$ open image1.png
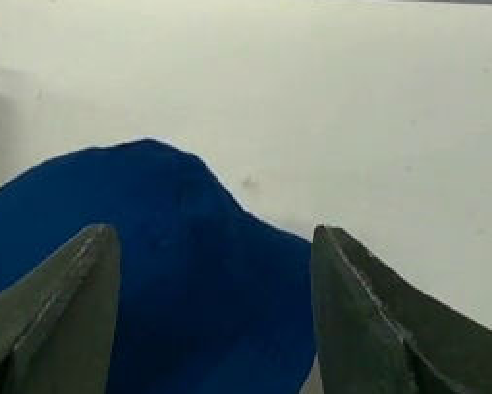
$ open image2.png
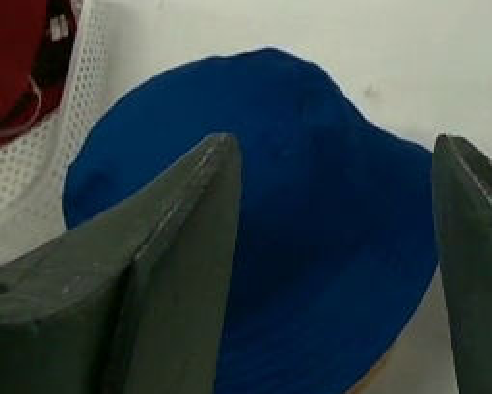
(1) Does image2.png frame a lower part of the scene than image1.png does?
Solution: yes
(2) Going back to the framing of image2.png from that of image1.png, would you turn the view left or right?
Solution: left
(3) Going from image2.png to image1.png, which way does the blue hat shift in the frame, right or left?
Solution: left
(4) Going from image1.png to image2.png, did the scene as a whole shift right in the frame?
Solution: yes
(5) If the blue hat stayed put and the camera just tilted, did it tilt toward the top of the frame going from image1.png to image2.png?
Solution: no
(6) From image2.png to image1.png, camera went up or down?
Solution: up
